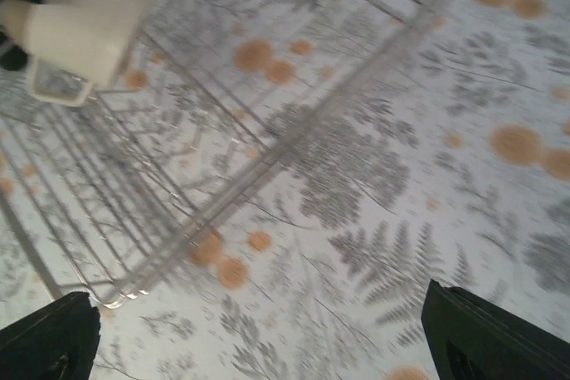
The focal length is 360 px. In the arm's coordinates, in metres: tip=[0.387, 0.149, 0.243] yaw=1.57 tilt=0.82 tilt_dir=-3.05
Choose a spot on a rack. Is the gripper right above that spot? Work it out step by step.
Rack: pixel (135, 168)
Going straight down, the gripper lands at: (301, 319)
Error right in the picture ~ -0.172 m
Error up in the picture ~ 0.154 m
Picture right, in the arm's axes = (cos(yaw), sin(yaw)) = (cos(1.57), sin(1.57)) = (0.001, 1.000)
Picture up, in the arm's axes = (-sin(yaw), cos(yaw)) = (-1.000, 0.001)
Move = error right * picture right + error up * picture up = -0.172 * (0.001, 1.000) + 0.154 * (-1.000, 0.001) = (-0.154, -0.172) m
New position = tip + move = (0.387, 0.149) + (-0.154, -0.172) = (0.233, -0.023) m
Length of the move = sqrt((-0.154)**2 + (-0.172)**2) = 0.231 m
Lined up (within 0.02 m)? 0.231 >= 0.02, so no
